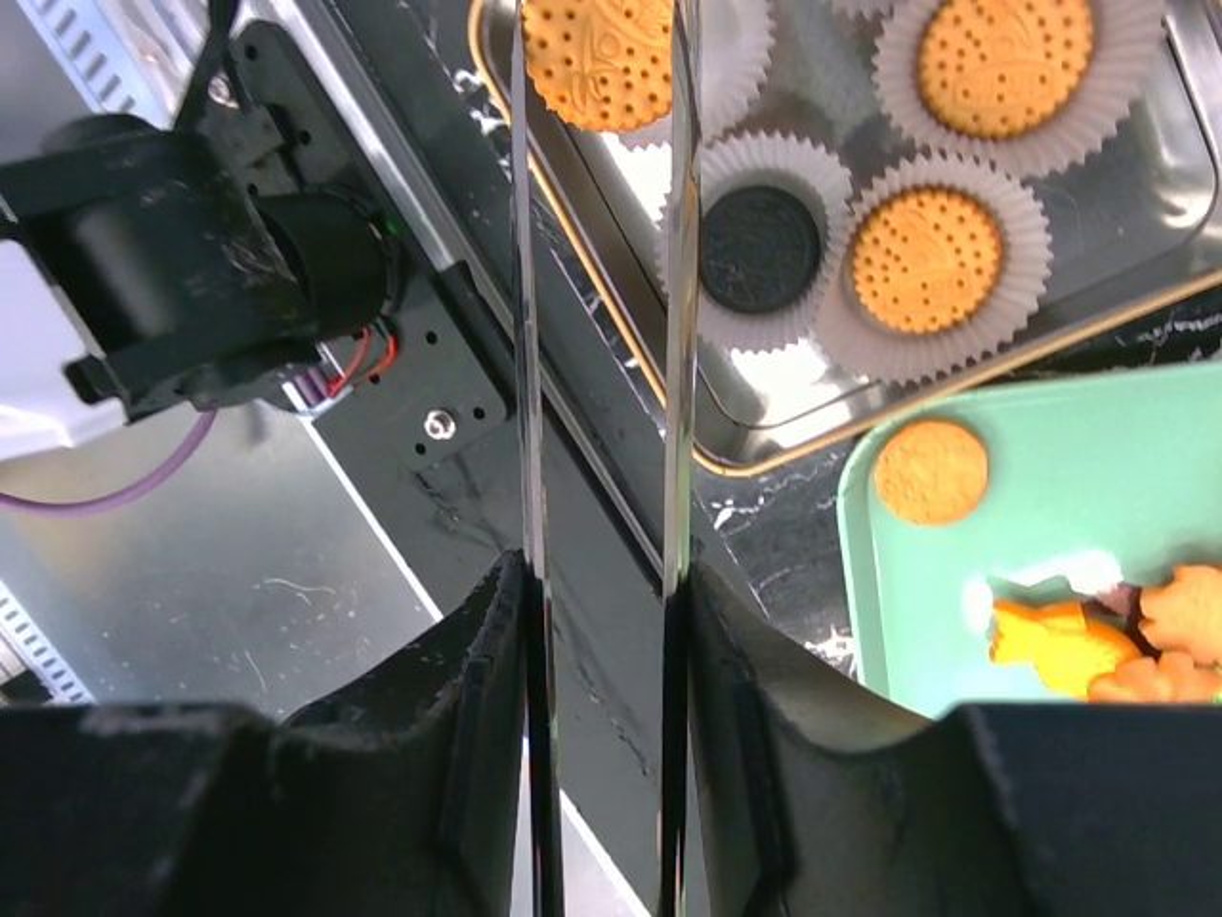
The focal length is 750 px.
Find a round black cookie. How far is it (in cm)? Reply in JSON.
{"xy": [760, 249], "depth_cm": 27.0}
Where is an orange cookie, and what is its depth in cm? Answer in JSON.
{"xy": [930, 469], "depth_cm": 28.7}
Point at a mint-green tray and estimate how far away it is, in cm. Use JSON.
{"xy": [1104, 463], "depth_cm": 27.3}
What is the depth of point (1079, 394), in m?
0.267
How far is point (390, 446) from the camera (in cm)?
37.4
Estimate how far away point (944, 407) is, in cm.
28.0
